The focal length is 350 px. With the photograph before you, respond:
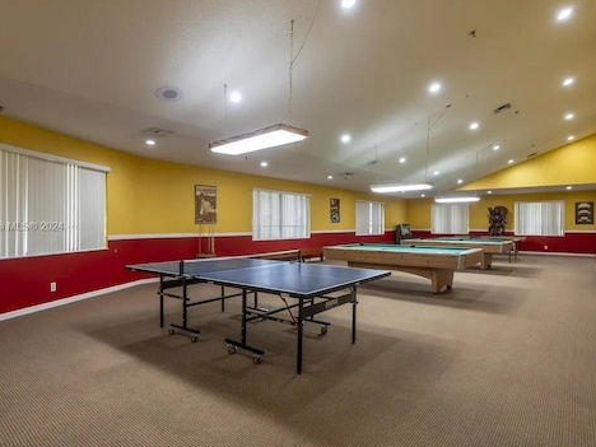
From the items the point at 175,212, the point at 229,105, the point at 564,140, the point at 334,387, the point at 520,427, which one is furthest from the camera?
the point at 564,140

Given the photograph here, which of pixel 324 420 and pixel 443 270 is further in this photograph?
pixel 443 270

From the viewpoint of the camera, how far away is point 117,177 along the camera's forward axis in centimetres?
719

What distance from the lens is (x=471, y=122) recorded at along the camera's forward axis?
26.3ft

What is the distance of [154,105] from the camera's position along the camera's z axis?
4942 millimetres

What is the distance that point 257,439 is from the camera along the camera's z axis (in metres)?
2.23

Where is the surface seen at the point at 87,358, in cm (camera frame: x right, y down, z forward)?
(-217, 140, 365)

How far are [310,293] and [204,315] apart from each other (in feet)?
9.13

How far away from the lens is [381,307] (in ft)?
18.3

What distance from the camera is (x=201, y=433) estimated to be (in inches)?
91.5

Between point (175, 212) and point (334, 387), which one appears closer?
point (334, 387)

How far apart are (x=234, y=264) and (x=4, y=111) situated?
12.4 ft

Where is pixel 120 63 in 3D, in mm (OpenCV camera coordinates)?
(-1988, -1802, 4003)

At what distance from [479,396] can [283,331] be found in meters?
2.39

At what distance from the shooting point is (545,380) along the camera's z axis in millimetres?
2981

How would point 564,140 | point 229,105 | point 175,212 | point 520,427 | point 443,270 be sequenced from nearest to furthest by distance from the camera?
point 520,427 < point 229,105 < point 443,270 < point 175,212 < point 564,140

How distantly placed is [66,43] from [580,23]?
6640mm

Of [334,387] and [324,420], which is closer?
[324,420]

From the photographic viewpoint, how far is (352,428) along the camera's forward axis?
2.33 m

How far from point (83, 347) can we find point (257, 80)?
3890 mm

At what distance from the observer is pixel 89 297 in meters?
6.40

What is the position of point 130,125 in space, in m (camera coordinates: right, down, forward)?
(-2.64, -1.55, 5.63)

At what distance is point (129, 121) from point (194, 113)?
1.04m
